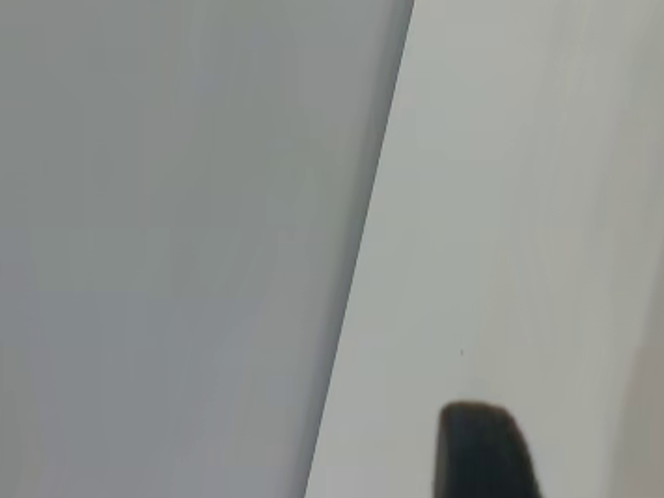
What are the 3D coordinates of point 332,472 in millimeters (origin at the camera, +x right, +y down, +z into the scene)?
(0, 140, 722)

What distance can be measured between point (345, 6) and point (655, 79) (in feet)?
0.634

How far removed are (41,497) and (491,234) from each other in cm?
30.1

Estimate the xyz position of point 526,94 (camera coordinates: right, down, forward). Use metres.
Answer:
(0.118, -0.094, 0.698)

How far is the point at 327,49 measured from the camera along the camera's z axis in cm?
71.4

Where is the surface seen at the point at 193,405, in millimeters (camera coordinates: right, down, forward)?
(-82, 93, 677)

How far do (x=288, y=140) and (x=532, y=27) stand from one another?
0.533 feet

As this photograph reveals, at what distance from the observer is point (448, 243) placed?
70.8 cm

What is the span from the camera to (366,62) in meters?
0.739

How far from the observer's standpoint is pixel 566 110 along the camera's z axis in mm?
681

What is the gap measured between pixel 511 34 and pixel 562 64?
0.036 meters

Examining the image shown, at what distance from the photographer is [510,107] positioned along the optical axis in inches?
27.62

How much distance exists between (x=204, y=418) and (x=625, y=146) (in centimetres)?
29.1

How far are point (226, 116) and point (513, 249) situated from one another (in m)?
0.187

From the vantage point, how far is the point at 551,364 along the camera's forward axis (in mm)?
656

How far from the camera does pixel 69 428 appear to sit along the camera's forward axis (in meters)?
0.635

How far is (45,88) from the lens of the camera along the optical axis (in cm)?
58.8

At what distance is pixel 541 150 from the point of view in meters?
0.684
